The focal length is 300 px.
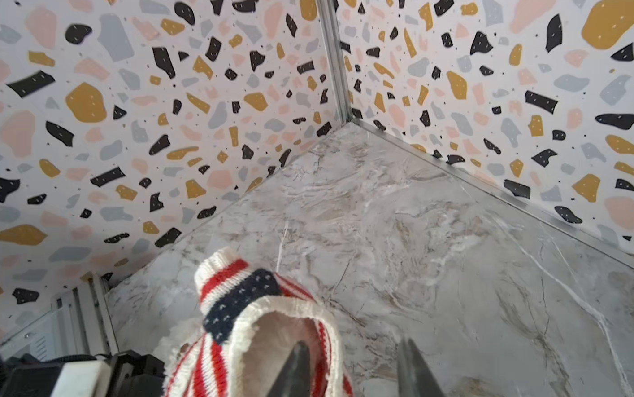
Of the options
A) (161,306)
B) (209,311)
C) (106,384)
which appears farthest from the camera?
(161,306)

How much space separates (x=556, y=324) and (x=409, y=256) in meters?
0.245

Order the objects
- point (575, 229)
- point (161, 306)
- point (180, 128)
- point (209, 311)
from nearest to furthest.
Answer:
point (209, 311) < point (575, 229) < point (161, 306) < point (180, 128)

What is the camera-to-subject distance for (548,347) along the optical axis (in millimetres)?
415

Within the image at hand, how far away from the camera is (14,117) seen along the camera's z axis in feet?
1.809

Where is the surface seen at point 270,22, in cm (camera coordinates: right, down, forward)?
(-10.5, -38.5, 70.5)

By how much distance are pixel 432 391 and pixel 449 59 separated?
2.062ft

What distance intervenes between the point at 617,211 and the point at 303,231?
1.911ft

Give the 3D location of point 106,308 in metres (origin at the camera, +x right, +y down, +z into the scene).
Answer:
(-0.407, 0.200, 0.665)

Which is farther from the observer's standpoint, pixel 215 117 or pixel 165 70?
pixel 215 117

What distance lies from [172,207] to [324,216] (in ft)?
1.202

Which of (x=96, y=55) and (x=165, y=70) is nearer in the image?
(x=96, y=55)

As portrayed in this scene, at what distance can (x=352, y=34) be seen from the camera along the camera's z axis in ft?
2.443

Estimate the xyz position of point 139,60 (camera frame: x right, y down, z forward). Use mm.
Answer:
(-330, -246, 607)

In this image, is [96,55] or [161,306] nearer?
[96,55]

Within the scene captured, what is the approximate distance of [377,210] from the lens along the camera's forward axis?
65.5cm

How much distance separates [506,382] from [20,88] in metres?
0.852

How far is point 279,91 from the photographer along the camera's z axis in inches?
31.26

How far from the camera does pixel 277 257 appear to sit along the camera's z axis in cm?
64.0

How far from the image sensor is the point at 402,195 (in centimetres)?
66.5

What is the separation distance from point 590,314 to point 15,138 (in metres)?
0.960

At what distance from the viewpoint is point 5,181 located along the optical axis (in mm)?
581

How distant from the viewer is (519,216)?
0.560m
